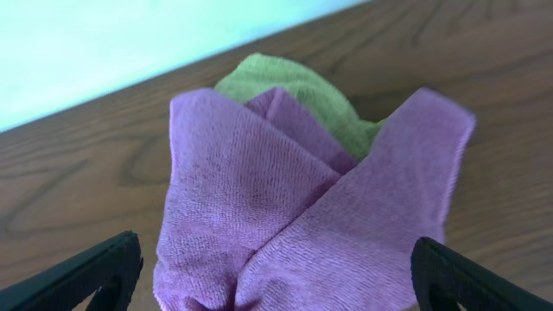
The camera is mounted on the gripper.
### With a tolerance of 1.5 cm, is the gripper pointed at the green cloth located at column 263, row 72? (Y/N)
N

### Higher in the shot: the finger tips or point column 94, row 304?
In the shot, the finger tips appear higher than point column 94, row 304.

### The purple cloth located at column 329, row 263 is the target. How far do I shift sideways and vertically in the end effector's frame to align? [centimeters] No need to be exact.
You'd move 3 cm right and 5 cm down.

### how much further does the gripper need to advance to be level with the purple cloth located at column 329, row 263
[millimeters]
Approximately 43 mm.

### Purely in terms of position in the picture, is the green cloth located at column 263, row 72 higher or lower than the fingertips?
In the picture, the green cloth located at column 263, row 72 appears higher than the fingertips.

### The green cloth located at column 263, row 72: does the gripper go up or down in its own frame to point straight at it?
It's up in the gripper's frame.

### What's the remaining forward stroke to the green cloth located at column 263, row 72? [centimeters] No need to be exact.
The green cloth located at column 263, row 72 is 17 cm ahead.

